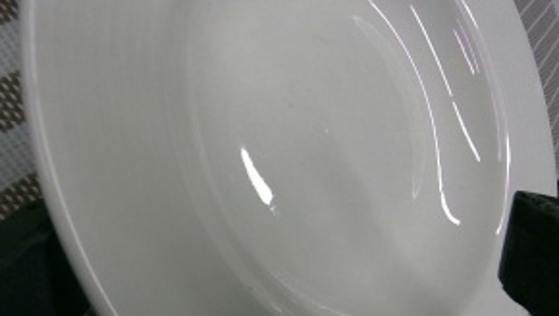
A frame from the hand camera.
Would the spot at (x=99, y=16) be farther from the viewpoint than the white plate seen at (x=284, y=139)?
nope
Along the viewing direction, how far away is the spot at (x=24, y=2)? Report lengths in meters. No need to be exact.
0.07 m
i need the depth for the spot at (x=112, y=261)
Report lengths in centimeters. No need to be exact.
7 cm
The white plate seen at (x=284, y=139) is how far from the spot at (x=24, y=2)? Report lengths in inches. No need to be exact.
3 in
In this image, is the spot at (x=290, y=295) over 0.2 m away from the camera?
nope
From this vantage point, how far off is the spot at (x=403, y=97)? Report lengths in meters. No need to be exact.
0.18 m
